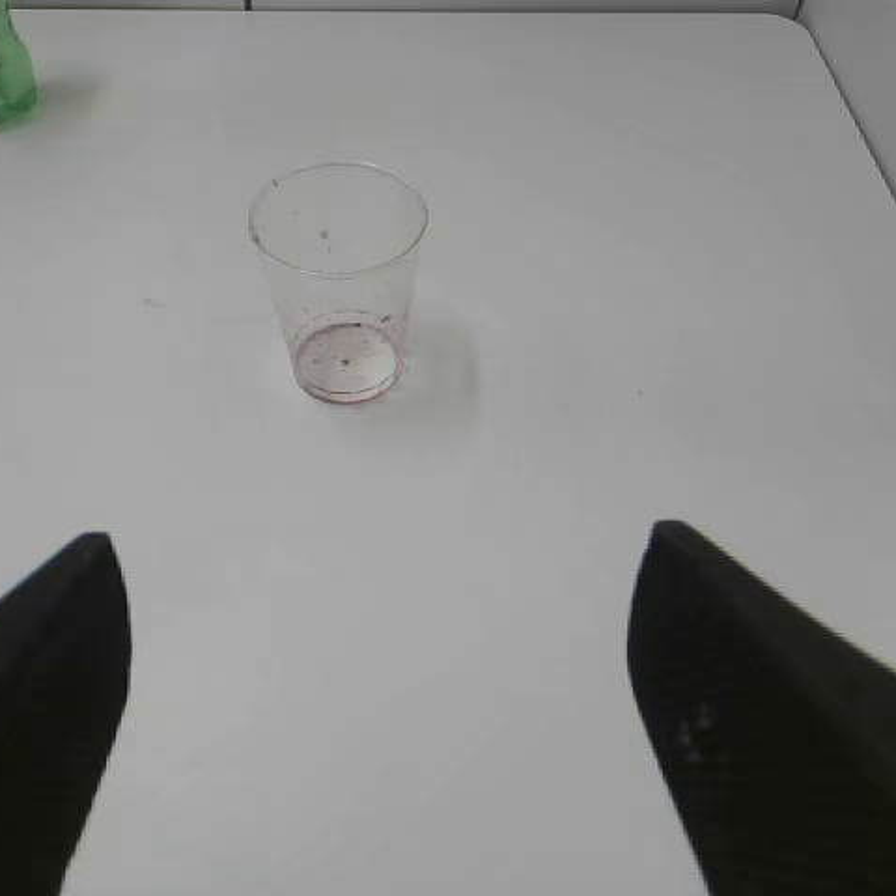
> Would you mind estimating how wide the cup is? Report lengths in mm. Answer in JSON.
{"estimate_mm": 63}
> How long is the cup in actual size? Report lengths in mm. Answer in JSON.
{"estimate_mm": 105}
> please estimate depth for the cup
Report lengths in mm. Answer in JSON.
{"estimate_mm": 417}
